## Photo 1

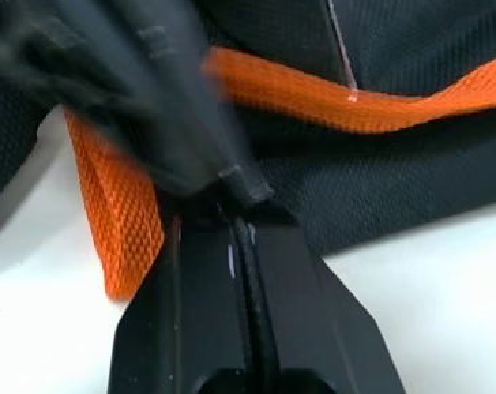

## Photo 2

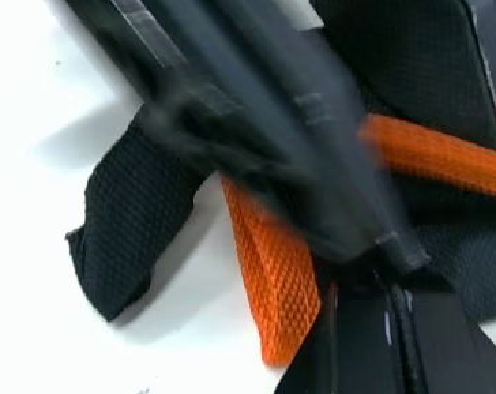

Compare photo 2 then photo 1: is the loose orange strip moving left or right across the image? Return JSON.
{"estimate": "left"}
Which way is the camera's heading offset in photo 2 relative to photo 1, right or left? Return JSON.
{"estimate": "left"}
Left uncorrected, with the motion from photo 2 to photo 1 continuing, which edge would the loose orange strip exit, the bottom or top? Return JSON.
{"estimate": "top"}
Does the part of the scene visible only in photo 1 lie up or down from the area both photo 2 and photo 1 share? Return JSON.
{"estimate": "down"}
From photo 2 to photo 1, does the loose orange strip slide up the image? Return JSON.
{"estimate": "yes"}
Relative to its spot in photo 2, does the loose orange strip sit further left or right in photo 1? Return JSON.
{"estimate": "left"}
